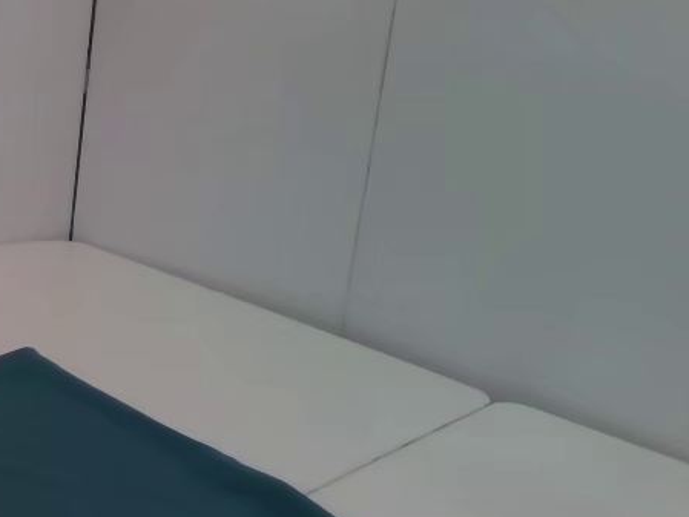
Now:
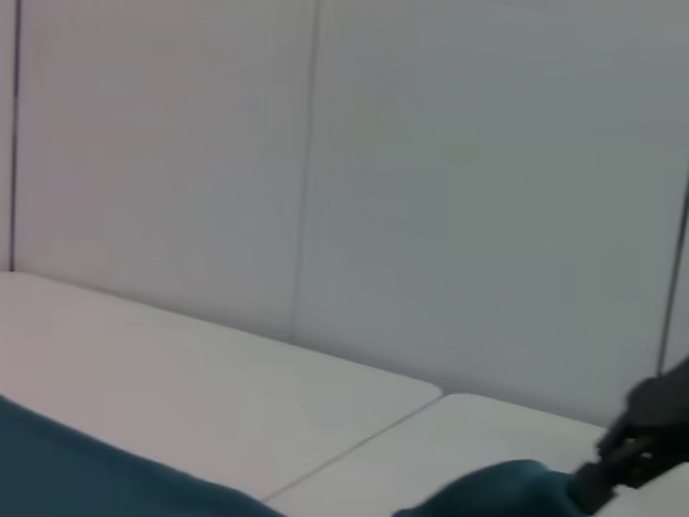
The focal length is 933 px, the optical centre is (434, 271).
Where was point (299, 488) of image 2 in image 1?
[344, 485]
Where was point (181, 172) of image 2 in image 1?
[245, 155]
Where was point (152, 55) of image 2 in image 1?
[226, 37]
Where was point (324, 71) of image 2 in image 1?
[397, 65]
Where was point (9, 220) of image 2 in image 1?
[72, 189]
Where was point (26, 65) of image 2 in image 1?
[101, 37]
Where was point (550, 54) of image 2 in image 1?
[630, 64]
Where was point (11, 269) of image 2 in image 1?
[69, 238]
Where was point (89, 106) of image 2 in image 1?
[160, 83]
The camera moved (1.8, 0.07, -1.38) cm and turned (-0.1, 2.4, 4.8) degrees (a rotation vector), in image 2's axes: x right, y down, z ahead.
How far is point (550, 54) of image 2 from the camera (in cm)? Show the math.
In image 1: (630, 64)
Lens distortion: small
With the camera's turn undone = (630, 64) rotated by (0.1, -2.4, -4.8) degrees = (572, 50)
Shift in x = 572 - 550 = 22 px
Pixels from centre = 572 - 434 = 138 px
Depth = (focal length × move right - pixels from centre × move ahead) / shift = (933 × 1.8 - 138 × (-1.38)) / 22 = (1679.4 - (-190.44)) / 22 = 1869.84 / 22 = 85.0 cm
